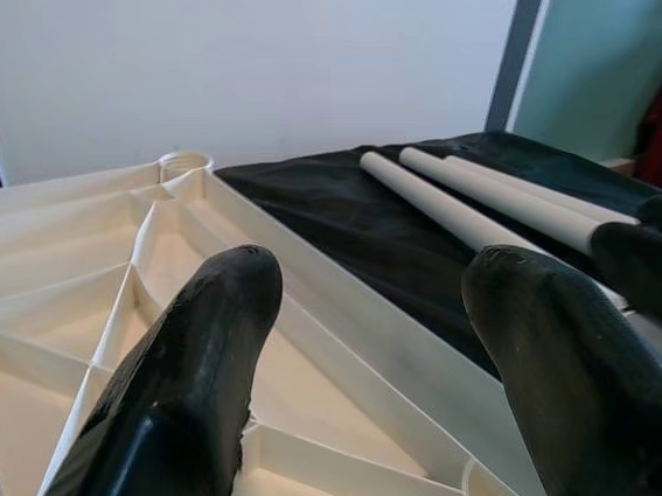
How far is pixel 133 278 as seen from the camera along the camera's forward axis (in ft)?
1.032

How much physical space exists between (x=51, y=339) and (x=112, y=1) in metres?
0.393

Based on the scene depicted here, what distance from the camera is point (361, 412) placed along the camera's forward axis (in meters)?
0.246

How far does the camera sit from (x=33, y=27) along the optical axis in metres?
0.470

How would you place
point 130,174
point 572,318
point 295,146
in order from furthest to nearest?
point 295,146 > point 130,174 > point 572,318

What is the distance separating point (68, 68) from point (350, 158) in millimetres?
356

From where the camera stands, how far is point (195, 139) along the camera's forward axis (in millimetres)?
613

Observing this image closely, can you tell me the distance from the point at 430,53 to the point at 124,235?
604 mm

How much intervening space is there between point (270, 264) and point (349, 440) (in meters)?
0.155

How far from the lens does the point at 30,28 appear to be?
0.470 metres

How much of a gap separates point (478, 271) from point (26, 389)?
241 millimetres

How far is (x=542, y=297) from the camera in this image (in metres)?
0.075

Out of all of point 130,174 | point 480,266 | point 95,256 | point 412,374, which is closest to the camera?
point 480,266

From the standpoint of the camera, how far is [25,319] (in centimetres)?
27.3

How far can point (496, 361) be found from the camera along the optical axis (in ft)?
0.302

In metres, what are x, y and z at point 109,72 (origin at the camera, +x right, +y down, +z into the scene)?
(-0.244, -0.193, 0.523)

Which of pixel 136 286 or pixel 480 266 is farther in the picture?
pixel 136 286

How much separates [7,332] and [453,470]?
239 millimetres

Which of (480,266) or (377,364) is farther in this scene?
(377,364)

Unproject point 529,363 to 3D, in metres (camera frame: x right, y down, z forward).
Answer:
(0.032, 0.019, 0.077)

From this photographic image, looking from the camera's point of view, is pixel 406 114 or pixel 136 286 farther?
pixel 406 114

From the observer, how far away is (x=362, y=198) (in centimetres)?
54.0

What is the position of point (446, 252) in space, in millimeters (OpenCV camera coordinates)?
(107, 4, 441)
